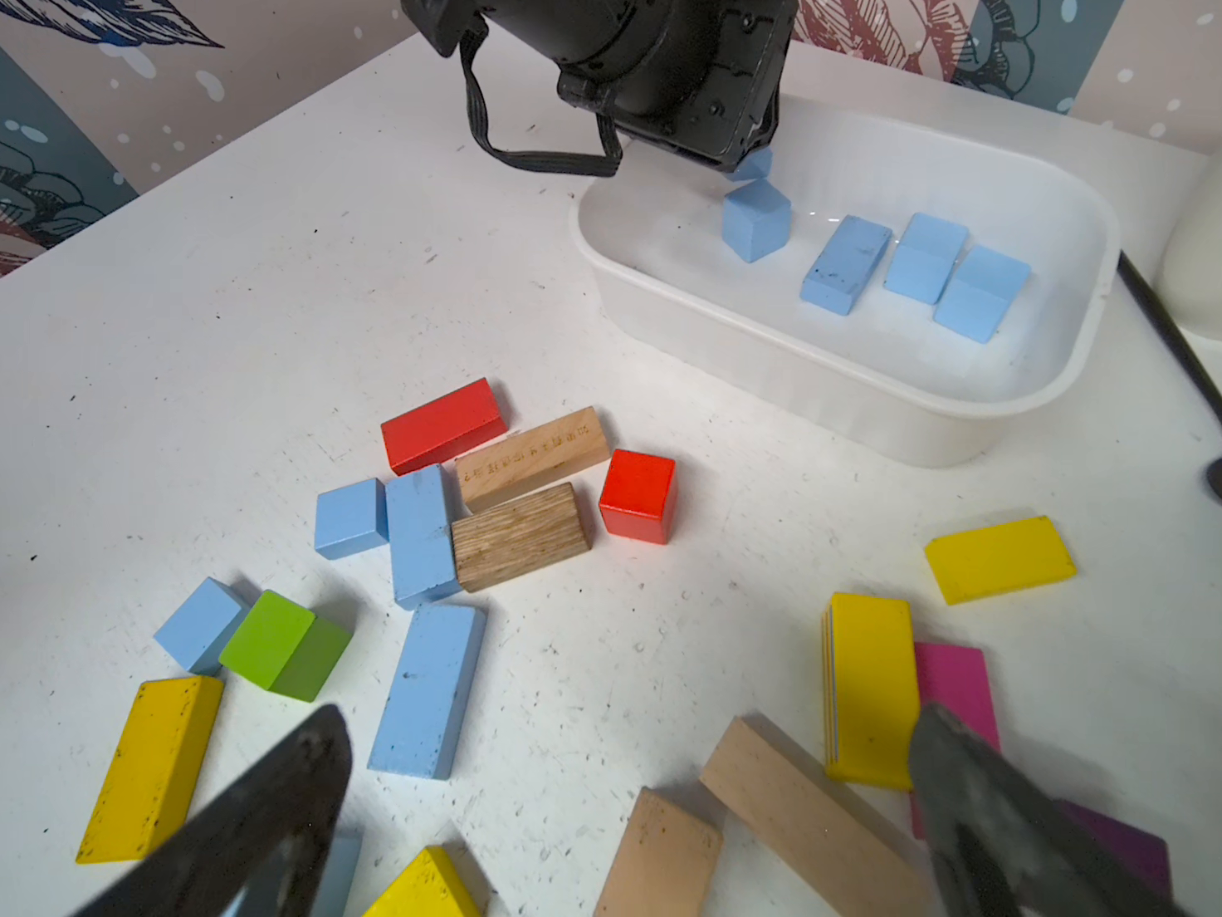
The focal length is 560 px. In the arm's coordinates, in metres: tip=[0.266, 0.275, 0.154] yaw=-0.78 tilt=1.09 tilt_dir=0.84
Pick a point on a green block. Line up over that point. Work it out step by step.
Green block: pixel (282, 652)
Spot straight below the gripper: (660, 788)
Gap right in the image ≈ -0.153 m
Gap up in the image ≈ 0.043 m
Image right, in the arm's axes = (cos(yaw), sin(yaw)) = (cos(-0.78), sin(-0.78)) = (0.711, -0.703)
Image up, in the arm's axes = (-sin(yaw), cos(yaw)) = (0.703, 0.711)
Move = gap right × image right + gap up × image up = -0.153 × (0.711, -0.703) + 0.043 × (0.703, 0.711) = (-0.079, 0.138) m
Target = tip + move = (0.266, 0.275) + (-0.079, 0.138) = (0.187, 0.413) m
Length of the move = √((-0.079)² + 0.138²) = 0.159 m
Lined up before moving (within 0.02 m)? 0.159 ≥ 0.02, so no
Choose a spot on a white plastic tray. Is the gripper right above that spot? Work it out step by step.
White plastic tray: pixel (913, 171)
Spot straight below the gripper: (660, 788)
Gap right in the image ≈ 0.149 m
Gap up in the image ≈ 0.272 m
Image right, in the arm's axes = (cos(yaw), sin(yaw)) = (cos(-0.78), sin(-0.78)) = (0.711, -0.703)
Image up, in the arm's axes = (-sin(yaw), cos(yaw)) = (0.703, 0.711)
Move = gap right × image right + gap up × image up = 0.149 × (0.711, -0.703) + 0.272 × (0.703, 0.711) = (0.297, 0.089) m
Target = tip + move = (0.266, 0.275) + (0.297, 0.089) = (0.563, 0.364) m
Length of the move = √(0.297² + 0.089²) = 0.310 m
Lined up (within 0.02 m)? 0.310 ≥ 0.02, so no
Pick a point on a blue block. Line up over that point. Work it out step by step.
Blue block: pixel (421, 724)
Spot straight below the gripper: (660, 788)
Gap right in the image ≈ -0.095 m
Gap up in the image ≈ 0.020 m
Image right, in the arm's axes = (cos(yaw), sin(yaw)) = (cos(-0.78), sin(-0.78)) = (0.711, -0.703)
Image up, in the arm's axes = (-sin(yaw), cos(yaw)) = (0.703, 0.711)
Move = gap right × image right + gap up × image up = -0.095 × (0.711, -0.703) + 0.020 × (0.703, 0.711) = (-0.053, 0.081) m
Target = tip + move = (0.266, 0.275) + (-0.053, 0.081) = (0.213, 0.356) m
Length of the move = √((-0.053)² + 0.081²) = 0.097 m
Lined up before moving (within 0.02 m)? 0.097 ≥ 0.02, so no
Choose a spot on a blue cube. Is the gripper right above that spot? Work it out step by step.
Blue cube: pixel (985, 285)
Spot straight below the gripper: (660, 788)
Gap right in the image ≈ 0.169 m
Gap up in the image ≈ 0.201 m
Image right, in the arm's axes = (cos(yaw), sin(yaw)) = (cos(-0.78), sin(-0.78)) = (0.711, -0.703)
Image up, in the arm's axes = (-sin(yaw), cos(yaw)) = (0.703, 0.711)
Move = gap right × image right + gap up × image up = 0.169 × (0.711, -0.703) + 0.201 × (0.703, 0.711) = (0.261, 0.024) m
Target = tip + move = (0.266, 0.275) + (0.261, 0.024) = (0.527, 0.299) m
Length of the move = √(0.261² + 0.024²) = 0.262 m
Lined up (within 0.02 m)? 0.262 ≥ 0.02, so no
